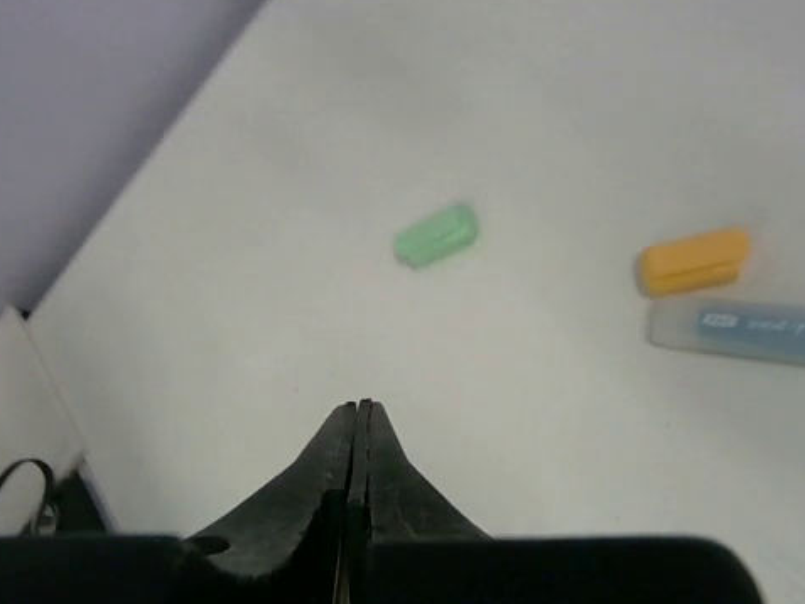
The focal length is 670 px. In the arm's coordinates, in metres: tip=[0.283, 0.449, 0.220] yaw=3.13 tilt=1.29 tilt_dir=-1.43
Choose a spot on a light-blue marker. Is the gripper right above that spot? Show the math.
Light-blue marker: pixel (790, 334)
Spot straight below the gripper: (584, 508)
Offset right in the picture ~ 0.097 m
Offset up in the picture ~ 0.062 m
Picture right, in the arm's axes = (cos(yaw), sin(yaw)) = (cos(3.13), sin(3.13)) = (-1.000, 0.012)
Picture up, in the arm's axes = (-sin(yaw), cos(yaw)) = (-0.012, -1.000)
Move = offset right * picture right + offset up * picture up = 0.097 * (-1.000, 0.012) + 0.062 * (-0.012, -1.000) = (-0.098, -0.061) m
Target = tip + move = (0.283, 0.449) + (-0.098, -0.061) = (0.185, 0.388) m
Distance to move = sqrt((-0.098)**2 + (-0.061)**2) = 0.115 m
Lined up (within 0.02 m)? 0.115 >= 0.02, so no
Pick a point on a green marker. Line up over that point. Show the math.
Green marker: pixel (444, 233)
Spot straight below the gripper: (584, 508)
Offset right in the picture ~ -0.055 m
Offset up in the picture ~ 0.153 m
Picture right, in the arm's axes = (cos(yaw), sin(yaw)) = (cos(3.13), sin(3.13)) = (-1.000, 0.012)
Picture up, in the arm's axes = (-sin(yaw), cos(yaw)) = (-0.012, -1.000)
Move = offset right * picture right + offset up * picture up = -0.055 * (-1.000, 0.012) + 0.153 * (-0.012, -1.000) = (0.053, -0.154) m
Target = tip + move = (0.283, 0.449) + (0.053, -0.154) = (0.336, 0.295) m
Distance to move = sqrt(0.053**2 + (-0.154)**2) = 0.163 m
Lined up before the move (within 0.02 m)? 0.163 >= 0.02, so no
